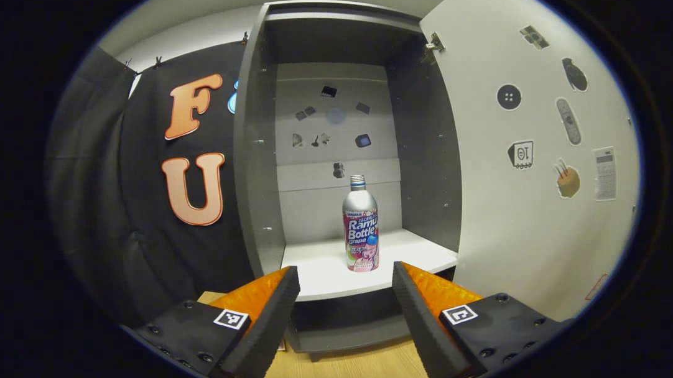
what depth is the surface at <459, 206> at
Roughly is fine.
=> 13 inches.
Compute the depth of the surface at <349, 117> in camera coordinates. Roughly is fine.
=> 22 inches or so.
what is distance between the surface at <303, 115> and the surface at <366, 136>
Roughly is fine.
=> 8 inches or so.
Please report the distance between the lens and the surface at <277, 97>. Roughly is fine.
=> Depth: 20 inches.
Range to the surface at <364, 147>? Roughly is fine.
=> I'd estimate 22 inches.
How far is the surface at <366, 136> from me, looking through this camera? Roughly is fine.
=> That's 22 inches.
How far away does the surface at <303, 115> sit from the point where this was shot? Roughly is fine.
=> Somewhere near 21 inches.
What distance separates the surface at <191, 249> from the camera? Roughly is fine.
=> Depth: 26 inches.
